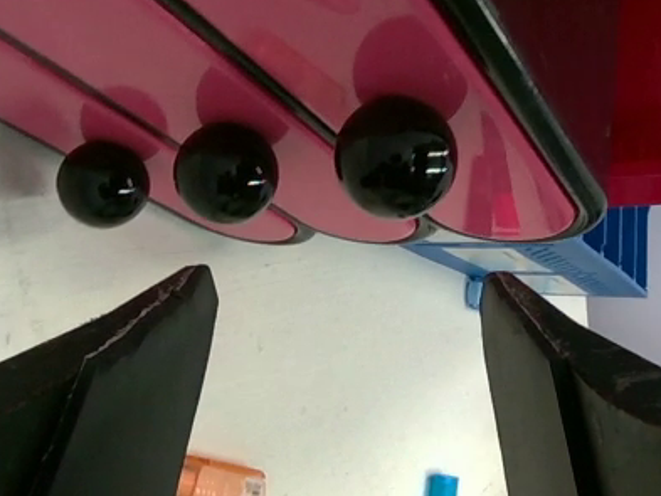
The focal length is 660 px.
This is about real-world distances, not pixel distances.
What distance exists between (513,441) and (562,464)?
32 mm

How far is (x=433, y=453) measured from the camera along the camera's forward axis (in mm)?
498

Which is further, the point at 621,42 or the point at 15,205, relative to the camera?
the point at 621,42

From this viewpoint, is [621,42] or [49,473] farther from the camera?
[621,42]

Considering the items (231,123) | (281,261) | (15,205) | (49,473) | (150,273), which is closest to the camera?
(49,473)

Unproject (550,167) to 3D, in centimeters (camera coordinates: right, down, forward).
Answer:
(6.2, -2.3, 18.2)

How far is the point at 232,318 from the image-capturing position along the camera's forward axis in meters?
0.331

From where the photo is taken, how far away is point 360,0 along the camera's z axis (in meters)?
0.128

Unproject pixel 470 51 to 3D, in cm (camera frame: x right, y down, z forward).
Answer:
(3.0, -4.2, 13.9)

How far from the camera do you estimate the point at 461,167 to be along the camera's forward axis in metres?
0.190

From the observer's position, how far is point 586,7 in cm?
19.4

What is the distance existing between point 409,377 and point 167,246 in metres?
0.235

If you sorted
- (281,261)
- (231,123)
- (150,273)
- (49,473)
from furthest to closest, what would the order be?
(281,261) → (150,273) → (231,123) → (49,473)

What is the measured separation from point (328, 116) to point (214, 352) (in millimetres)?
175

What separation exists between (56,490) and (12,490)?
0.033 ft

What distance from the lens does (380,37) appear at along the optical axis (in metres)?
0.139

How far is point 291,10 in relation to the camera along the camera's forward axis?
136 mm

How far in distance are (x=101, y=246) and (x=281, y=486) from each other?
0.168 metres

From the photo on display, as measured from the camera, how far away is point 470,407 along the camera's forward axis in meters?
0.550

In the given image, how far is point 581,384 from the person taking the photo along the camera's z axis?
0.082m

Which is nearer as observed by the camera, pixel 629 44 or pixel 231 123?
pixel 231 123

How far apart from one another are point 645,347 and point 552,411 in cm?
88.6

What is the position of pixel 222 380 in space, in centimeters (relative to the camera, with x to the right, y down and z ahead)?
(-5.1, 6.4, 32.5)
